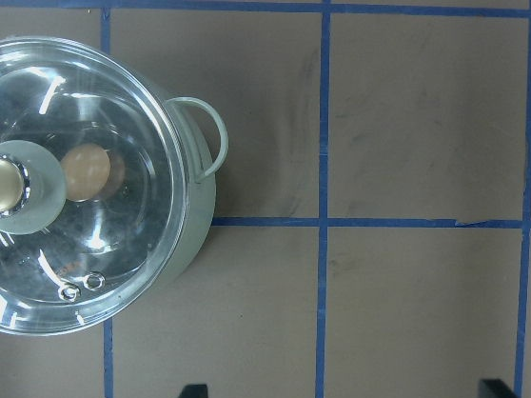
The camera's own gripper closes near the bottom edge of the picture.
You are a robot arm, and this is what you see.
Q1. What move in the gripper's own frame would carry the fingertips to the pot @ [108, 169]? Use centimetres. A rough figure will do. Write numbers in words.
A1. Twenty centimetres to the left, nine centimetres up, twenty-seven centimetres forward

Q2. In gripper-forward terms, how far away is the beige knob @ [11, 180] from the tips? Use centimetres. A rough figure will do. Write numbers in words.
A2. Fifteen centimetres

Q3. From the hand camera, give the beige knob @ [11, 180]'s vertical offset from the gripper centerline. Use centimetres. A rough figure will do. Write numbers in words.
A3. Eight centimetres up

Q4. What lateral correction lines the TCP up with the beige knob @ [11, 180]? Use centimetres. A rough figure will do. Write numbers in words.
A4. Twenty-one centimetres to the left

